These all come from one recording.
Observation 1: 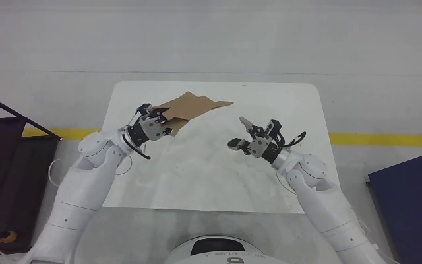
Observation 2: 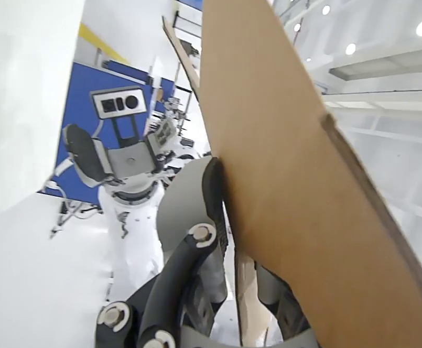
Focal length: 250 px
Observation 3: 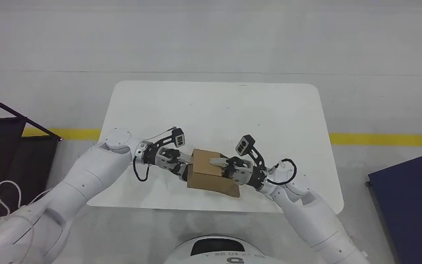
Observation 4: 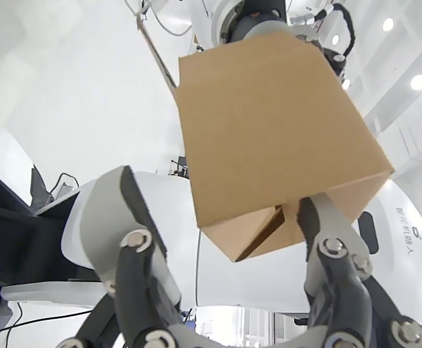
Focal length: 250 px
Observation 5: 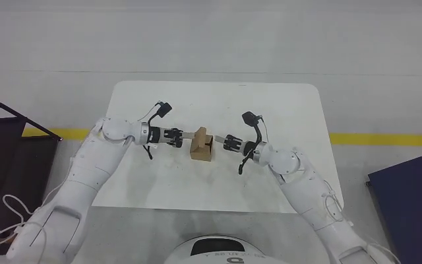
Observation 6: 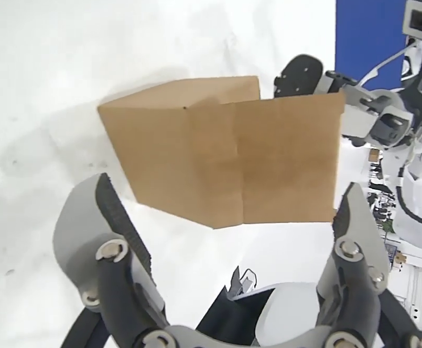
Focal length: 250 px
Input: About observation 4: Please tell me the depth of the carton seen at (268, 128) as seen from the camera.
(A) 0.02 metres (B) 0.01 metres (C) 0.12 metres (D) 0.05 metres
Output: C
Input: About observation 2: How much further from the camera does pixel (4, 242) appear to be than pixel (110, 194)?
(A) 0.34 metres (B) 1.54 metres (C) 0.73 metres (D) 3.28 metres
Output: B
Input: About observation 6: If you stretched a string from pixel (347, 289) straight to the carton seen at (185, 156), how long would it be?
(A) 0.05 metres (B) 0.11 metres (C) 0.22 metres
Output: B
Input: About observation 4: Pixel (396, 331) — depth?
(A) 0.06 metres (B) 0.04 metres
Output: A
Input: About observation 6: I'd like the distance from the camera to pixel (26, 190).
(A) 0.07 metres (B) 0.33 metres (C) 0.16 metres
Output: C
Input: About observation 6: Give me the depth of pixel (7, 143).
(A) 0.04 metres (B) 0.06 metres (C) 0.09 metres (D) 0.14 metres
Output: D
